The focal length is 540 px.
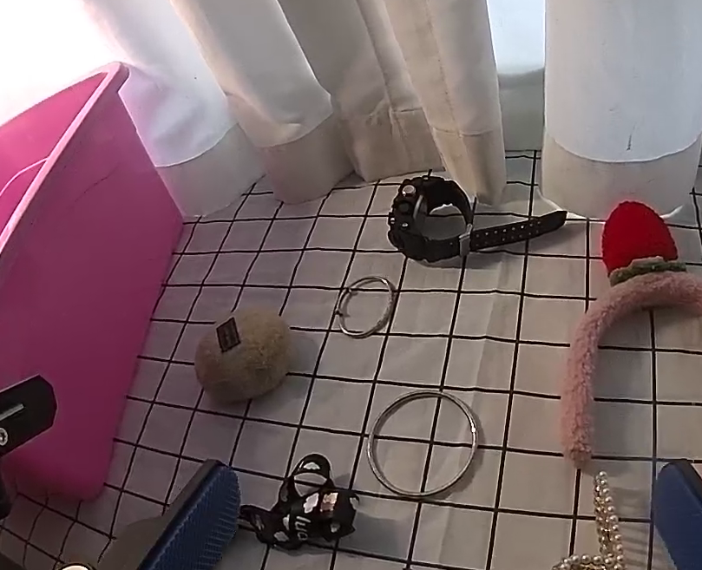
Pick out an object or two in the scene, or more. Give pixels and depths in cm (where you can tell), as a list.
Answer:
- small ring (364, 306)
- black watch (436, 221)
- large silver bangle (425, 442)
- empty pink tub (11, 296): 30.0 cm

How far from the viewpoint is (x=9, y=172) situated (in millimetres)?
515

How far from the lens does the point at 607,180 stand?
351 millimetres

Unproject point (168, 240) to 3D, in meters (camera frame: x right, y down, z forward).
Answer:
(-0.184, -0.046, 0.516)

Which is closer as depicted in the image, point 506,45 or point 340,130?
point 506,45

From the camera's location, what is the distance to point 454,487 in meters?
0.305

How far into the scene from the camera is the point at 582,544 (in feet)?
0.847

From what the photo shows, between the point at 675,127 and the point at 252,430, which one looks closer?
the point at 675,127

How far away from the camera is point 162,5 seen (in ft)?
1.283

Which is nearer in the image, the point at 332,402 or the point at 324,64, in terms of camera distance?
the point at 332,402

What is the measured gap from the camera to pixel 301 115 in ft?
1.470

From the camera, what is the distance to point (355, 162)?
49.1 cm

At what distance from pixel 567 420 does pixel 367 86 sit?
0.299m

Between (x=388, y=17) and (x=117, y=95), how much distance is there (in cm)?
24.3

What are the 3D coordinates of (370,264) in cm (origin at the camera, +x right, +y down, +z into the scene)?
(1.5, -1.7, 43.5)

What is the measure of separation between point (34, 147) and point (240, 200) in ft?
0.820

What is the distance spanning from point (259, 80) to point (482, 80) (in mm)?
182

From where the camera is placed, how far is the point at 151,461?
0.386 metres
